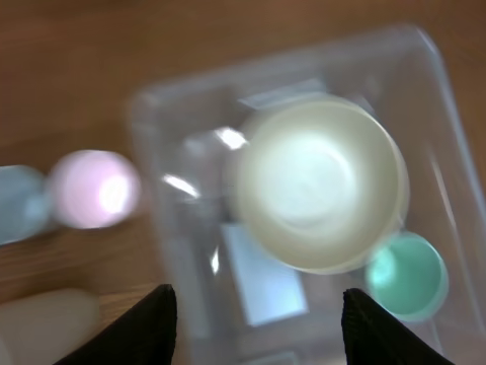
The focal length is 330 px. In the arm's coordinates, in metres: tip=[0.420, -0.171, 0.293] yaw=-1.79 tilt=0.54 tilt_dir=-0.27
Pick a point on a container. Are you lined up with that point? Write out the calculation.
Container: pixel (262, 308)
Going straight down, the gripper lands at: (253, 239)
Error right in the image ≈ 0.012 m
Error up in the image ≈ -0.086 m
Image right, in the arm's axes = (cos(yaw), sin(yaw)) = (cos(-1.79), sin(-1.79)) = (-0.217, -0.976)
Image up, in the arm's axes = (-sin(yaw), cos(yaw)) = (0.976, -0.217)
Move = error right * image right + error up * image up = 0.012 * (-0.217, -0.976) + (-0.086) * (0.976, -0.217) = (-0.087, 0.007) m
New position = tip + move = (0.420, -0.171) + (-0.087, 0.007) = (0.333, -0.164) m
Distance to move = sqrt((-0.087)^2 + 0.007^2) = 0.087 m
Lined up (within 0.02 m)? 0.087 >= 0.02, so no
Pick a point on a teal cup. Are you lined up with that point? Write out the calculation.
Teal cup: pixel (415, 298)
Going straight down, the gripper lands at: (253, 239)
Error right in the image ≈ 0.153 m
Error up in the image ≈ -0.054 m
Image right, in the arm's axes = (cos(yaw), sin(yaw)) = (cos(-1.79), sin(-1.79)) = (-0.217, -0.976)
Image up, in the arm's axes = (-sin(yaw), cos(yaw)) = (0.976, -0.217)
Move = error right * image right + error up * image up = 0.153 * (-0.217, -0.976) + (-0.054) * (0.976, -0.217) = (-0.086, -0.138) m
New position = tip + move = (0.420, -0.171) + (-0.086, -0.138) = (0.334, -0.309) m
Distance to move = sqrt((-0.086)^2 + (-0.138)^2) = 0.163 m
Lined up (within 0.02 m)? 0.163 >= 0.02, so no
